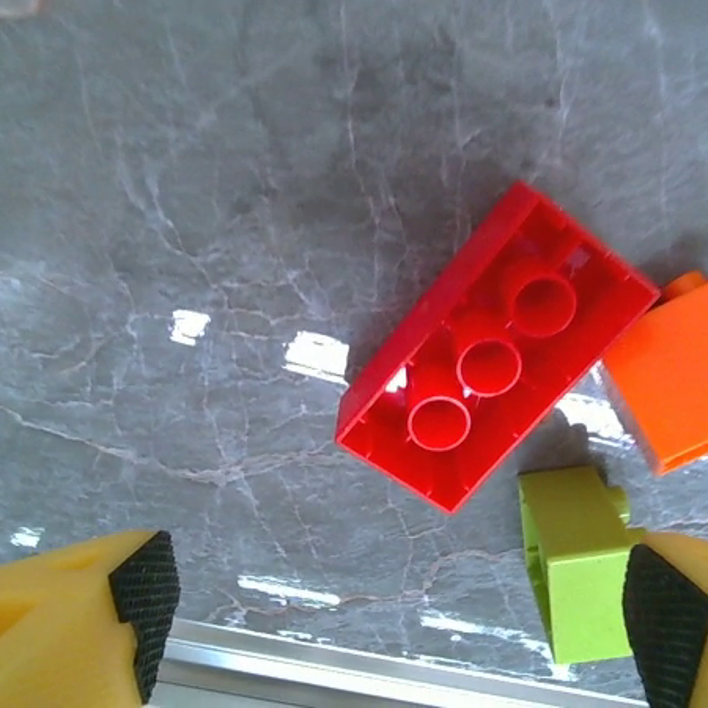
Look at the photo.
**Question:** Please give the horizontal and the vertical move that line up the jaws with the orange lego near x=705, y=373. Answer in a sentence.
**Answer:** In the wrist camera view, aligning the jaws with the orange lego near x=705, y=373 takes a move of 6.0 centimeters right and 1.2 centimeters up.

**Question:** For the next grasp on the lime green lego near x=576, y=535, shift left or shift right? Answer in a sentence.
**Answer:** With the gripper as reference, the lime green lego near x=576, y=535 sits to the right.

**Question:** Question for the scene: gripper goes 2 centimeters ahead in its facing direction — is the lime green lego near x=576, y=535 still beyond it?
**Answer:** yes

**Question:** Checking: how far is the orange lego near x=705, y=373 from my camera right now? Answer in a sentence.
**Answer:** The scene depth at the orange lego near x=705, y=373 is 12.2 centimeters.

